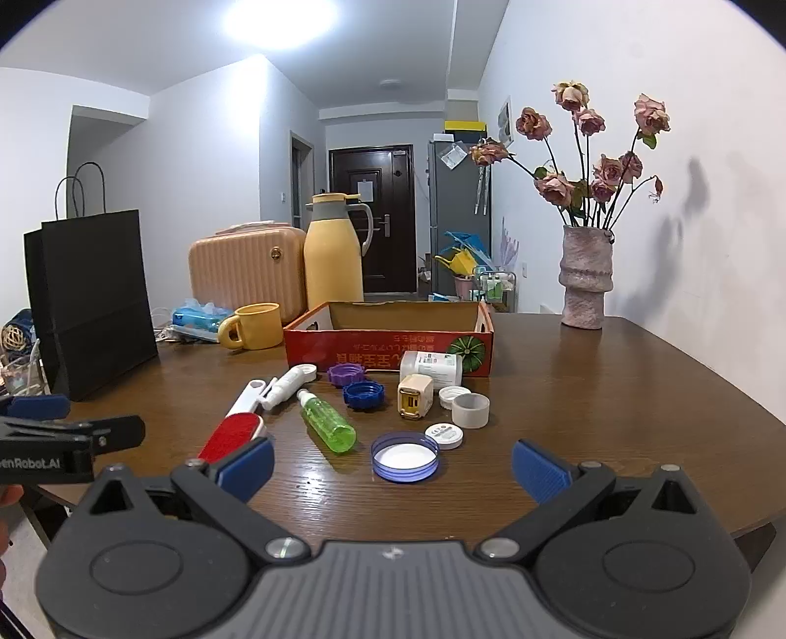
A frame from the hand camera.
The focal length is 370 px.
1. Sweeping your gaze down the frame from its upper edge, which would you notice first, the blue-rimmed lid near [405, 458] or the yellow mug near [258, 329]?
The yellow mug.
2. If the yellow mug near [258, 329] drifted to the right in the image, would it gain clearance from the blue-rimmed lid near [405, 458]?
No.
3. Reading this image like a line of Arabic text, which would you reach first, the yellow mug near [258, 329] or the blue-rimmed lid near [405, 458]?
The blue-rimmed lid.
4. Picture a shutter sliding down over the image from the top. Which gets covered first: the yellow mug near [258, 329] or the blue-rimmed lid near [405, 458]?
The yellow mug.
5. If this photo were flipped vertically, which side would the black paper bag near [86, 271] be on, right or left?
Left.
